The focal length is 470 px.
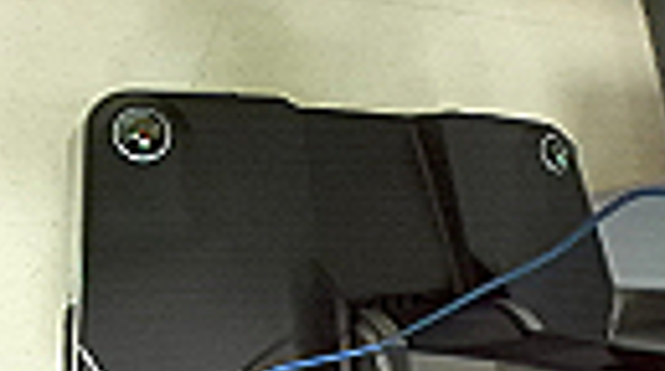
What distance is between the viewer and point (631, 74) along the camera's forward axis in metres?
1.264

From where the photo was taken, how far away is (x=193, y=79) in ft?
2.552

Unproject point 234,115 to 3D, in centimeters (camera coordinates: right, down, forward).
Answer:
(-10.4, -7.3, 49.1)

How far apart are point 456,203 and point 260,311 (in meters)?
0.277

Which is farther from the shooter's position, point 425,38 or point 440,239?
point 425,38

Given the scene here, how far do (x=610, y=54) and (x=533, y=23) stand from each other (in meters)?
0.257

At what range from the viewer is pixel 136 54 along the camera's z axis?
0.746 m

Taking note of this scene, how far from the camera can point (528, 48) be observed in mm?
1127

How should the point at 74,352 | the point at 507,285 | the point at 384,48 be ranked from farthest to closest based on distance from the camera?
the point at 384,48 → the point at 507,285 → the point at 74,352

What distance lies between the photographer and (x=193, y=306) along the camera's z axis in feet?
1.384

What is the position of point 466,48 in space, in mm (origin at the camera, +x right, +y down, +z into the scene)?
(291, -298, 1049)

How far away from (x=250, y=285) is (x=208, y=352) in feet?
0.230

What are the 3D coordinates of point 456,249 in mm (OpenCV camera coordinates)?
(147, 78, 569)

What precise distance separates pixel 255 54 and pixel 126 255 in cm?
51.8

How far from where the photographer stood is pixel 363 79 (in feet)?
3.031

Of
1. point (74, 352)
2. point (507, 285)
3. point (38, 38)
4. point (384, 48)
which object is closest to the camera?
point (74, 352)

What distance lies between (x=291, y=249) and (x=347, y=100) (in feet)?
1.625

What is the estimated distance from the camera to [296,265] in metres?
0.461

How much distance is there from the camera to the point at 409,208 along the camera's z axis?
0.582 m

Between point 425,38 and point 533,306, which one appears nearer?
point 533,306

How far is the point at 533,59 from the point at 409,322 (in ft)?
2.937

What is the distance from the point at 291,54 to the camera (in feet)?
2.849

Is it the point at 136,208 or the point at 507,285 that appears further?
the point at 507,285
